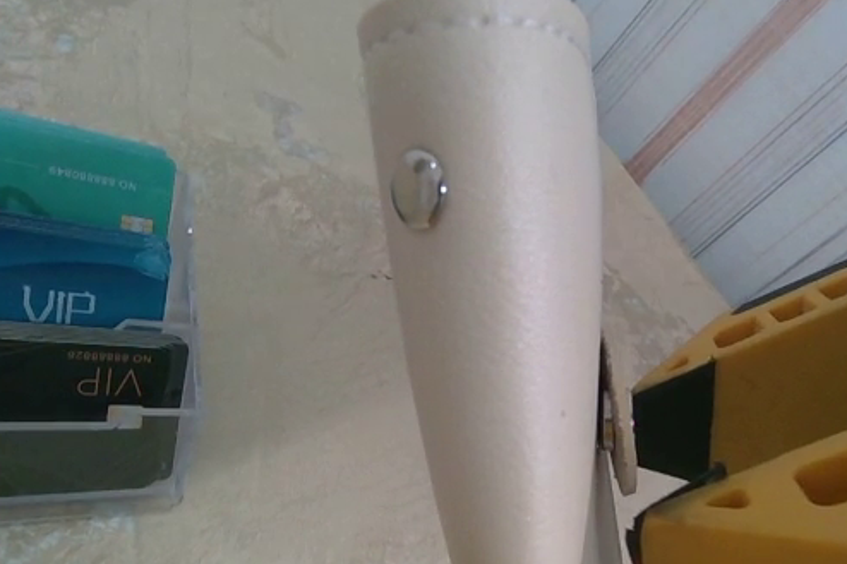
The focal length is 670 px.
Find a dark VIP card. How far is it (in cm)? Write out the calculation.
Location: (36, 371)
Edge pixels: (81, 328), (81, 420)
Apparent size = 420 − 328 = 92 px
Physical size ≈ 3.1 cm
Distance from the camera = focal length × physical size / apparent size = 670 × 3.1 / 92 = 22.6 cm
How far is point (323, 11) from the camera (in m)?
0.508
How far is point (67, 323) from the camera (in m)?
0.231
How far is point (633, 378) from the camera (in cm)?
49.7
